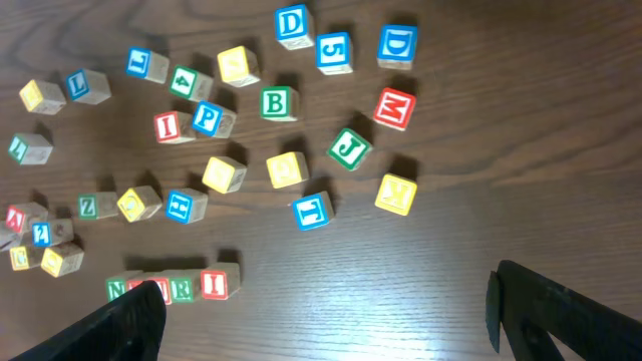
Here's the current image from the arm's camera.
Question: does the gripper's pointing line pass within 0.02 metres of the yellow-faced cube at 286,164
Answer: no

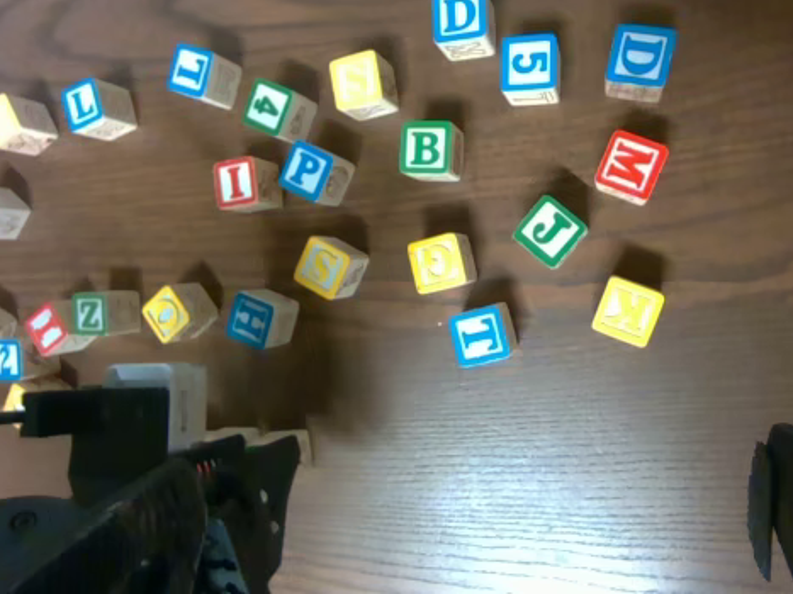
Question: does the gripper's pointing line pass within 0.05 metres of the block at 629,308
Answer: no

